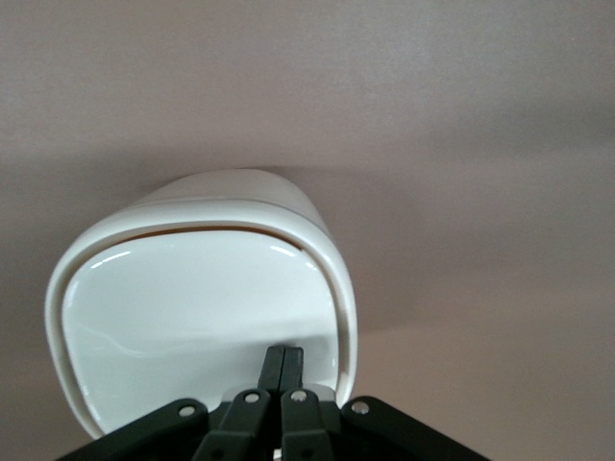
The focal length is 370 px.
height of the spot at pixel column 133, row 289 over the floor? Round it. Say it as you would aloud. Thirteen centimetres
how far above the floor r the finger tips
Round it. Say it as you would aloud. Fourteen centimetres
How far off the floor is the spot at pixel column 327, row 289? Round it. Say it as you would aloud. Thirteen centimetres
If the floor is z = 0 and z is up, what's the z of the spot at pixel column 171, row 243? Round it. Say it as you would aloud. Thirteen centimetres
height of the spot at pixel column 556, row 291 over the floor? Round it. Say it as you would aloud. Zero centimetres
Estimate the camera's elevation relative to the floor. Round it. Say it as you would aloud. Twenty-seven centimetres
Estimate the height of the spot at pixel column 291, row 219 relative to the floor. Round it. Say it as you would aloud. Thirteen centimetres
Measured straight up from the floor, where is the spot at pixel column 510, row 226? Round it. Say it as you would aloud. Zero centimetres
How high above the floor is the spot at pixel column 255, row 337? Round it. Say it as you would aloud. Thirteen centimetres
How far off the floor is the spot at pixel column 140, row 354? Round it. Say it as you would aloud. Thirteen centimetres
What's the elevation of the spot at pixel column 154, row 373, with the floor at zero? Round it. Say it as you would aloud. Thirteen centimetres
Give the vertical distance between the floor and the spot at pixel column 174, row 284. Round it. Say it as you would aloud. Thirteen centimetres
